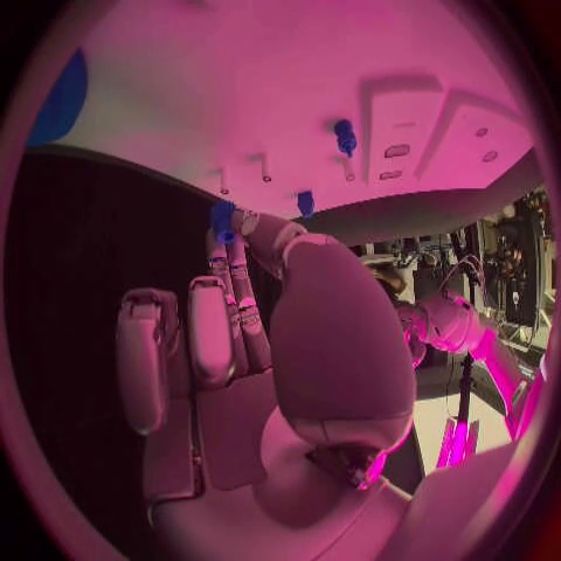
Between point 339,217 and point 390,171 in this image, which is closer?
point 390,171

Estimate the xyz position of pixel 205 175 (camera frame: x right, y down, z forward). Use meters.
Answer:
(-0.068, -0.081, 0.131)

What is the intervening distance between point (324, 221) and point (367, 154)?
0.185 meters

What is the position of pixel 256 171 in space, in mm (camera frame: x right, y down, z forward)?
(-19, -85, 139)

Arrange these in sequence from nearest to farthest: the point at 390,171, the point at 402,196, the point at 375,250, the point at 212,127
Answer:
the point at 212,127
the point at 390,171
the point at 402,196
the point at 375,250

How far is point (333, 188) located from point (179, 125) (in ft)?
0.570

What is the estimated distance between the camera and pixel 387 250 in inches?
51.34

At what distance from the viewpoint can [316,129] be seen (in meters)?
0.095

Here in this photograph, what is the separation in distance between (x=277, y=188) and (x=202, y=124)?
0.107 metres

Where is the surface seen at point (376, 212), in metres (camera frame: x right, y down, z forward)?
(0.192, -0.105, 0.254)

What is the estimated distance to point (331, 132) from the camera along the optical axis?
0.317 feet

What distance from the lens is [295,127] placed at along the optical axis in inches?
3.70

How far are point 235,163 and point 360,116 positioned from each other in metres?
0.106

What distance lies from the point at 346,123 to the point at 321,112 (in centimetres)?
2.0

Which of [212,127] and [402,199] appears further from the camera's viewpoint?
[402,199]

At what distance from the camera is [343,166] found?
13.7cm

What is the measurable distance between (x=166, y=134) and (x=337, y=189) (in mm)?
188

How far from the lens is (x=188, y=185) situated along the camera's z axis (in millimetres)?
136

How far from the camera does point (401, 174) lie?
12.6 cm

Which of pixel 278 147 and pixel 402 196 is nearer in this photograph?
pixel 278 147

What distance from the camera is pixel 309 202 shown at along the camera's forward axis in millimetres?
183

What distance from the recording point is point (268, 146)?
11.0 centimetres

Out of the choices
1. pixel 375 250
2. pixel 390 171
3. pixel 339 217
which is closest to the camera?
pixel 390 171
